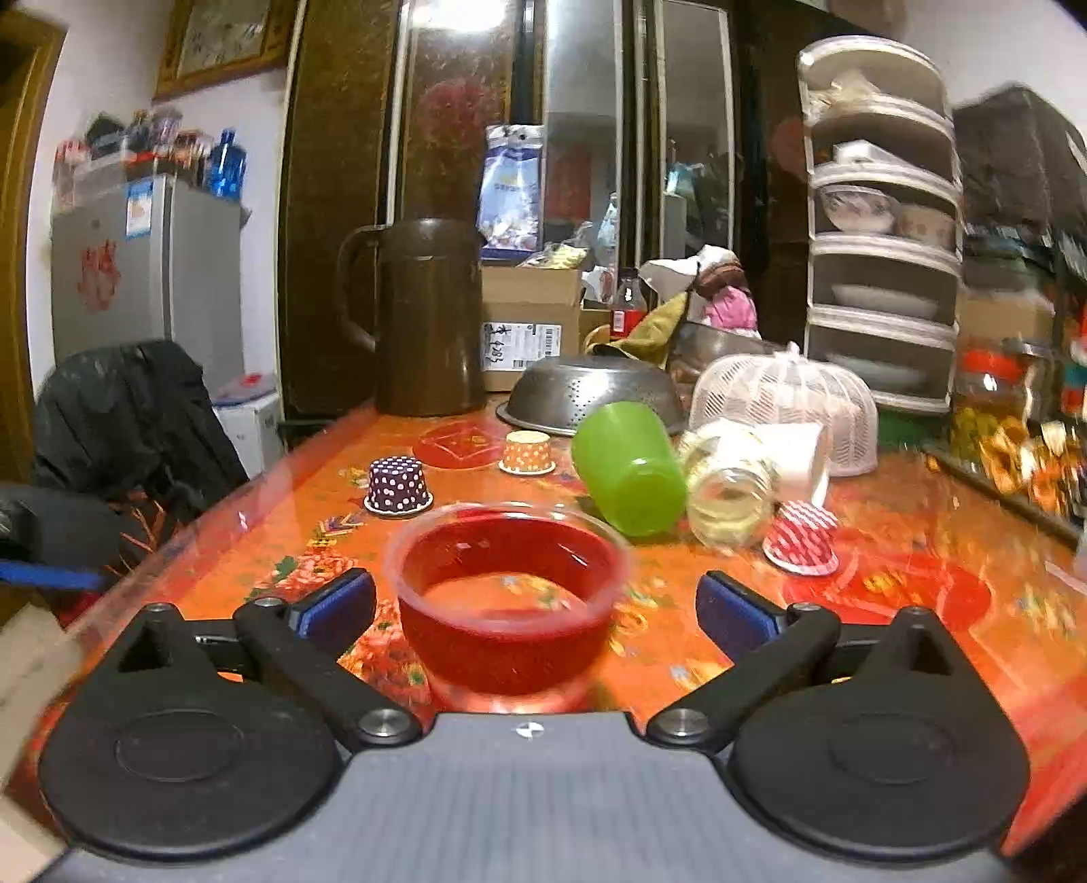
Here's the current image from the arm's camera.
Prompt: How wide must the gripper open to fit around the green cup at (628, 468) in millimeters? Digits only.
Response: 62

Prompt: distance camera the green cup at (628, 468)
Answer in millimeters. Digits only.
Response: 298

